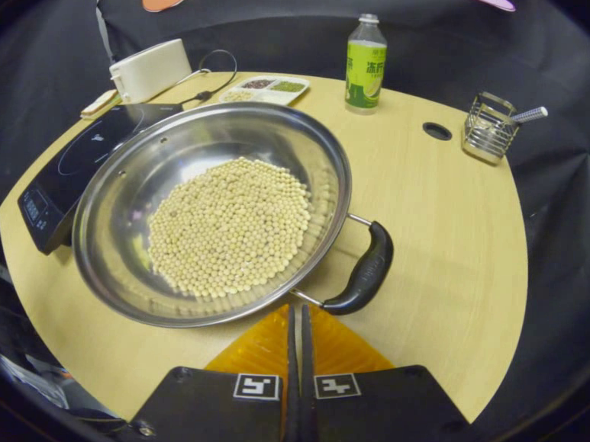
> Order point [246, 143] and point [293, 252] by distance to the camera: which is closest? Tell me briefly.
Point [293, 252] is closest.
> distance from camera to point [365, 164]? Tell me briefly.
About 12.0 inches.
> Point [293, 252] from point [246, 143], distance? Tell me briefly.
About 6.4 inches, straight-line.
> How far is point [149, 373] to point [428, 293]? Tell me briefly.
That's roughly 11.0 inches.
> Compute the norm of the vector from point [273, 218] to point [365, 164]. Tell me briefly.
Around 6.0 inches.
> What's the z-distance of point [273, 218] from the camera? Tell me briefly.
I'd say 9.5 inches.
